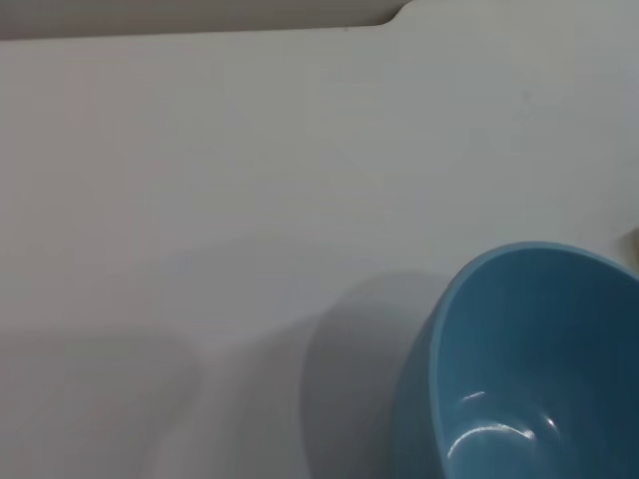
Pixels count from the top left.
Depth check: which is nearer the camera, the surface at [636, 165] or the surface at [489, 461]?
The nearer one is the surface at [489, 461].
Depth check: which is nearer the camera, the surface at [416, 99] or the surface at [302, 402]?
The nearer one is the surface at [302, 402].
Depth of the surface at [71, 362] from the viewer, in cm?
21.0 centimeters from the camera.
Estimate the distance from the camera to the surface at [190, 426]. [cm]
The surface at [190, 426] sits about 21.3 centimeters away.
Give me the depth of the surface at [183, 368]. [cm]
Approximately 22.4 centimeters.
